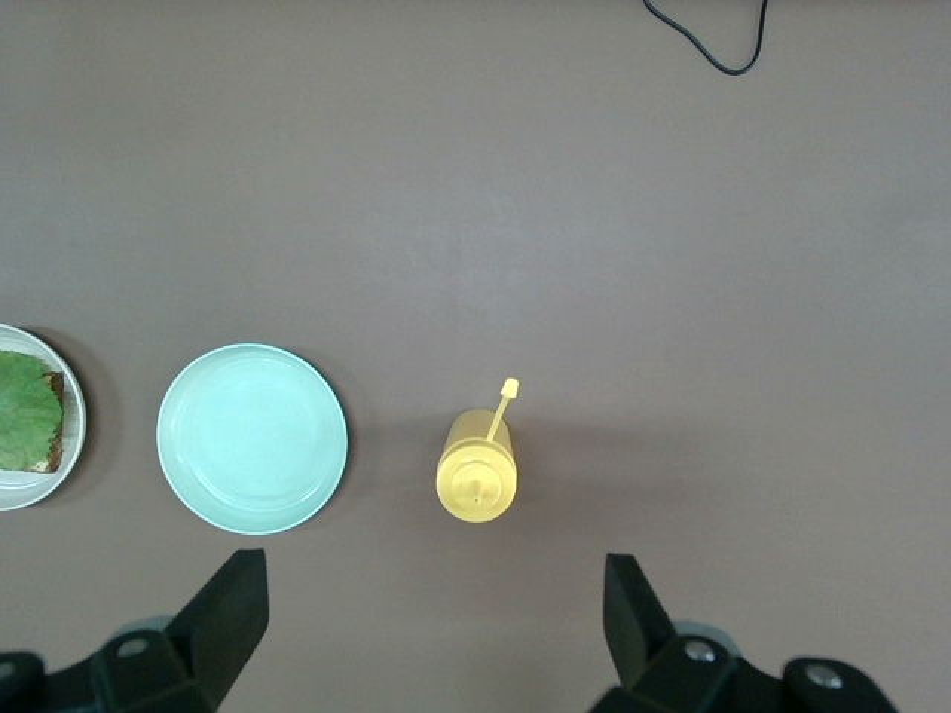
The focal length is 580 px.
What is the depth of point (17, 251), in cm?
60.6
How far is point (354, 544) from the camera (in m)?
0.617
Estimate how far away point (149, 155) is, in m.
0.594
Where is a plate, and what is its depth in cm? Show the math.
Position in the image: (253, 427)
Edge pixels: (251, 343), (251, 534)
Apparent span = 534 − 343 = 191 px
True span ≈ 19.8 cm
Distance from the camera = focal length × true span / apparent span = 580 × 19.8 / 191 = 60.1 cm
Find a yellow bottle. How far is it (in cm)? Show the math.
Position in the image: (477, 479)
Edge pixels: (445, 450), (512, 451)
Apparent span = √((512 − 445)² + (451 − 450)²) = 67 px
True span ≈ 5.3 cm
Distance from the camera = focal length × true span / apparent span = 580 × 5.3 / 67 = 45.9 cm
